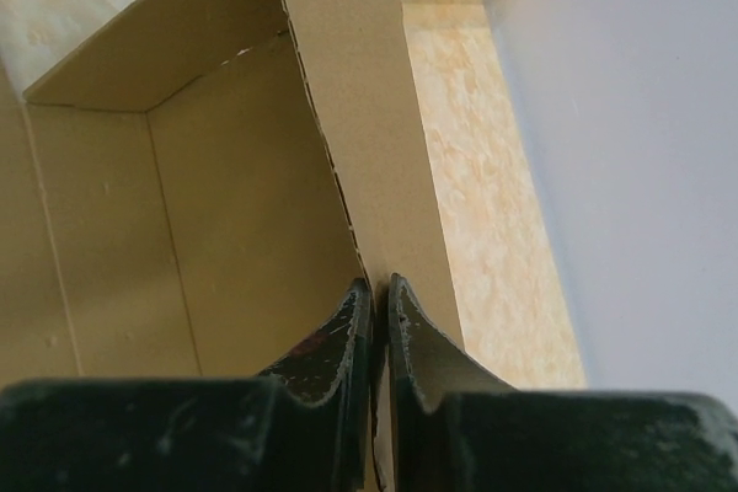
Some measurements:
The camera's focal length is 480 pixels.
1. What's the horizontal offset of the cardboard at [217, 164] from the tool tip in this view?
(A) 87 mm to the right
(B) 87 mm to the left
B
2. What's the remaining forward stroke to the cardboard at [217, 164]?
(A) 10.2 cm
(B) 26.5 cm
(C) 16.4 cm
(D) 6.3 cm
A
